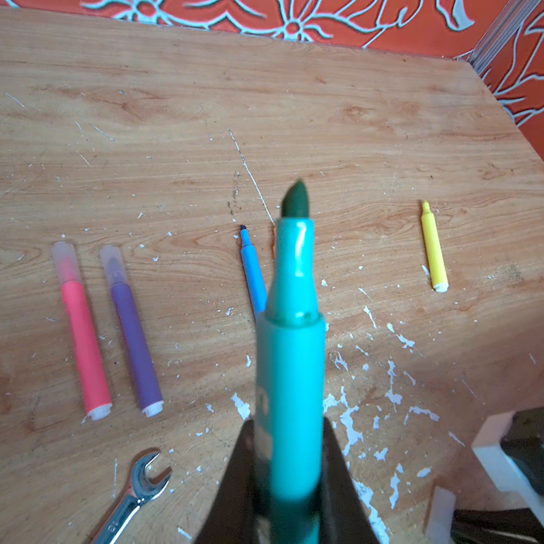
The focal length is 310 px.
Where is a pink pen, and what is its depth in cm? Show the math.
Location: (89, 359)
Edges: (64, 242), (101, 418)
Span in the image = sqrt((101 - 64)^2 + (418 - 242)^2) = 180 px
Actual span: about 13.6 cm
Distance from the camera = focal length * actual span / span in the image = 310 * 13.6 / 180 = 23.4 cm
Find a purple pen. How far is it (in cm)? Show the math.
Location: (146, 384)
Edges: (110, 245), (154, 414)
Span in the image = sqrt((154 - 110)^2 + (414 - 245)^2) = 175 px
Actual span: about 13.6 cm
Distance from the camera = focal length * actual span / span in the image = 310 * 13.6 / 175 = 24.1 cm
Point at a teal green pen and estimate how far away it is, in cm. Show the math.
Location: (291, 323)
Edges: (257, 361), (324, 362)
Span in the image = sqrt((324 - 257)^2 + (362 - 361)^2) = 67 px
Actual span: about 1.4 cm
Distance from the camera = focal length * actual span / span in the image = 310 * 1.4 / 67 = 6.5 cm
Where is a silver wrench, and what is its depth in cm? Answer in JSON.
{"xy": [143, 490], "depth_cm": 20.4}
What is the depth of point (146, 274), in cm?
27.2
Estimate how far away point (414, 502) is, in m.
0.25
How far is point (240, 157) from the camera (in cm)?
36.1
